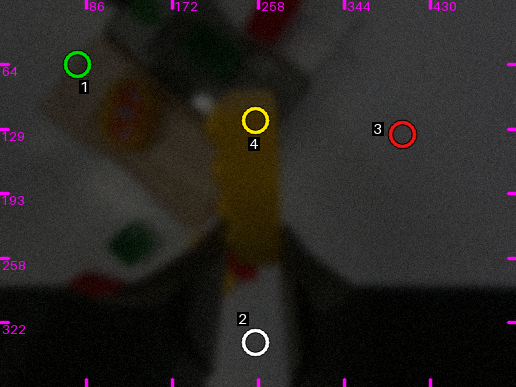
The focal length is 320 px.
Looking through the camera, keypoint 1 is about 9.9 inches away.
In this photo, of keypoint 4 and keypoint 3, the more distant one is keypoint 3.
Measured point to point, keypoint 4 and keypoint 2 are 11.9 inches apart.
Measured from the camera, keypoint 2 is 13.5 inches away.
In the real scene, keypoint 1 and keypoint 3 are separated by 12.5 inches, point to point.
